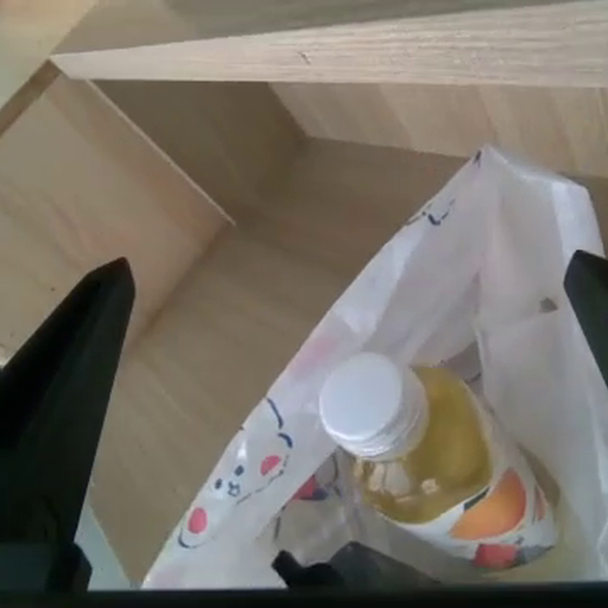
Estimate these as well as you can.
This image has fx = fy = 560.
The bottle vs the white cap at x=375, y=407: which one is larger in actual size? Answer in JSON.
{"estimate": "bottle"}
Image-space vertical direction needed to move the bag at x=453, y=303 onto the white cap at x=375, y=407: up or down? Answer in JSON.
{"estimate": "down"}
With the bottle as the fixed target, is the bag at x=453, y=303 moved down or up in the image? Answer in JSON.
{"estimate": "down"}
